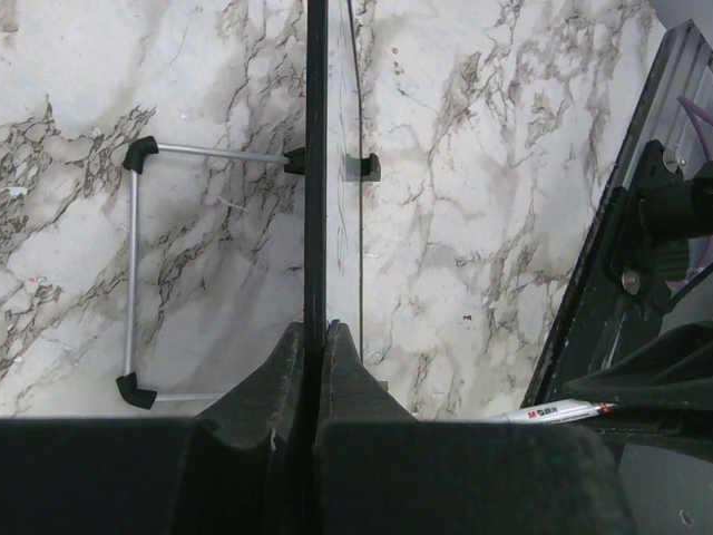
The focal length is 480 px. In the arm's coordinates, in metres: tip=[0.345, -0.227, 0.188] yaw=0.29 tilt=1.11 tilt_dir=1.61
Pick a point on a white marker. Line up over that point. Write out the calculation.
White marker: at (568, 409)
Spot straight below the gripper: (204, 346)
Offset right in the image ≈ 0.147 m
Offset up in the image ≈ -0.032 m
Image right, in the arm's axes = (cos(yaw), sin(yaw)) = (cos(0.29), sin(0.29)) = (0.958, 0.286)
Image up, in the arm's axes = (-sin(yaw), cos(yaw)) = (-0.286, 0.958)
Move = offset right × image right + offset up × image up = 0.147 × (0.958, 0.286) + (-0.032) × (-0.286, 0.958) = (0.150, 0.011) m
New position = tip + move = (0.345, -0.227) + (0.150, 0.011) = (0.495, -0.216) m
Distance to move = √(0.150² + 0.011²) = 0.150 m
Lined up before the move (within 0.02 m)? 0.150 ≥ 0.02, so no
